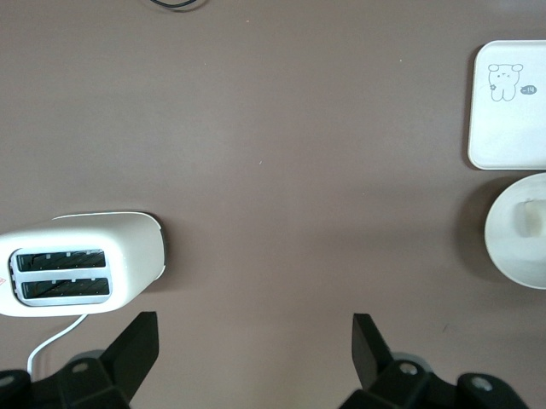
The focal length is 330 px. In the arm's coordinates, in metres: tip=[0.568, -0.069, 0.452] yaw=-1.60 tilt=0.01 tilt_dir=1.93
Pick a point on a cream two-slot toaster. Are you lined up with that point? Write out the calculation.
Cream two-slot toaster: pixel (81, 262)
Where the gripper would land: (273, 218)
Gap right in the picture ≈ -0.289 m
Gap up in the picture ≈ -0.044 m
Picture right, in the arm's axes = (cos(yaw), sin(yaw)) = (cos(-1.60), sin(-1.60)) = (-0.029, -1.000)
Picture up, in the arm's axes = (-sin(yaw), cos(yaw)) = (1.000, -0.029)
Move = gap right × picture right + gap up × picture up = -0.289 × (-0.029, -1.000) + (-0.044) × (1.000, -0.029) = (-0.036, 0.290) m
Target = tip + move = (0.568, -0.069) + (-0.036, 0.290) = (0.532, 0.221) m
Length of the move = √((-0.036)² + 0.290²) = 0.292 m
Lined up (within 0.02 m)? 0.292 ≥ 0.02, so no
